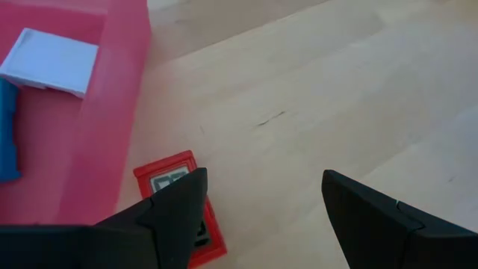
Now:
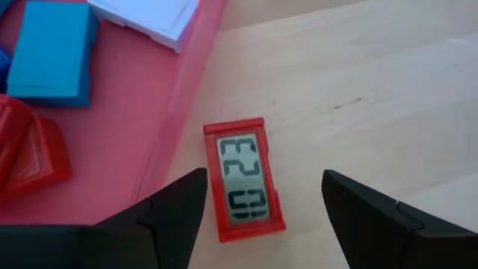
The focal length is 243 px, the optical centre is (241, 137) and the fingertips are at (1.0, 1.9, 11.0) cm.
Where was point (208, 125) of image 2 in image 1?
[137, 169]
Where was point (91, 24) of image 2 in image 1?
[7, 94]
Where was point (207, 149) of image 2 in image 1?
[141, 191]
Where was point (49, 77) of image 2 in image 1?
out of view
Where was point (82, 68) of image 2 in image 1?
[1, 139]
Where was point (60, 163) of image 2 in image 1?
out of view
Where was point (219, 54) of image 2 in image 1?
[147, 94]
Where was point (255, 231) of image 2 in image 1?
[198, 260]
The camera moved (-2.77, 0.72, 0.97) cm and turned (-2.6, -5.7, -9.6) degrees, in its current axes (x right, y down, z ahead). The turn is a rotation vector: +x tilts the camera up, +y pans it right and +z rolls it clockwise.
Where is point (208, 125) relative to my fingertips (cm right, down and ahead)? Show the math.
Same point in image 1: (137, 169)
Lens distortion: small
Corrected for the turn = (137, 169) rotated by (2.6, 5.7, 9.6) degrees = (162, 142)
Parallax in x = 162 − 208 = -46 px
Pixels from centre = 162 − 241 = -79 px
Depth = (focal length × move right − pixels from centre × move ahead) / parallax = (243 × (-2.77) − (-79) × 0.97) / (-46) = (-673.11 − (-76.63)) / (-46) = -596.48 / (-46) = 13.0 cm
Right of the camera = (x − centre x) × depth / focal length = (208 − 241) × 13.0 / 243 = -1.8 cm
Down from the camera = (y − centre y) × depth / focal length = (125 − 137) × 13.0 / 243 = -0.6 cm
Offset = (right, down, depth) − fingertips = (-1.8, -0.6, 13.0) − (1.0, 1.9, 11.0) = (-2.8, -2.5, 2.0) cm
Would the fingertips close on that exact spot? no
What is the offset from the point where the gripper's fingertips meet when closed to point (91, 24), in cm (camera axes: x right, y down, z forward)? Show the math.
Same point in image 1: (7, 94)
Lens distortion: small
Corrected for the turn = (7, 94) rotated by (2.6, 5.7, 9.6) degrees = (57, 53)
Parallax in x = 57 − 91 = -34 px
Pixels from centre = 57 − 241 = -184 px
Depth = (focal length × move right − pixels from centre × move ahead) / parallax = (243 × (-2.77) − (-184) × 0.97) / (-34) = (-673.11 − (-178.48)) / (-34) = -494.63 / (-34) = 14.5 cm
Right of the camera = (x − centre x) × depth / focal length = (91 − 241) × 14.5 / 243 = -9.0 cm
Down from the camera = (y − centre y) × depth / focal length = (24 − 137) × 14.5 / 243 = -6.7 cm
Offset = (right, down, depth) − fingertips = (-9.0, -6.7, 14.5) − (1.0, 1.9, 11.0) = (-10.0, -8.6, 3.5) cm
Would the fingertips close on that exact spot? no
